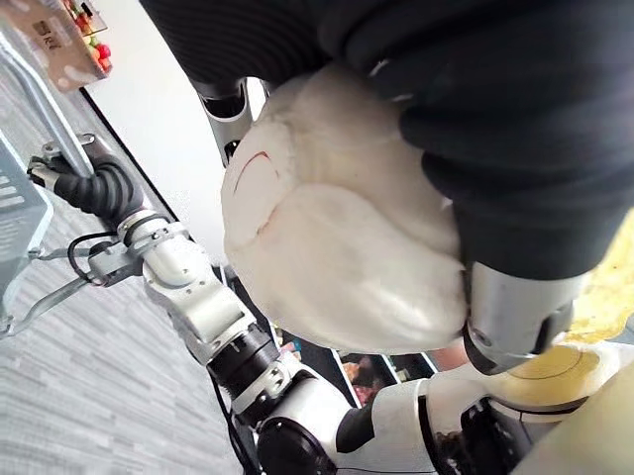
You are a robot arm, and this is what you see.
[INFO] the spot at pixel (360, 426) camera depth: 26.3 centimetres.
[INFO] the spot at pixel (243, 317) minus the spot at pixel (400, 422) depth: 8.2 centimetres.
[INFO] the spot at pixel (243, 317) distance from the spot at pixel (400, 422): 18.5 centimetres.
[INFO] camera-to-spot at pixel (158, 451) distance: 110.9 centimetres.
[INFO] distance from camera to the spot at pixel (231, 124): 12.8 centimetres.
[INFO] nearer item, the spot at pixel (513, 125) vs the spot at pixel (398, 402): The spot at pixel (513, 125).
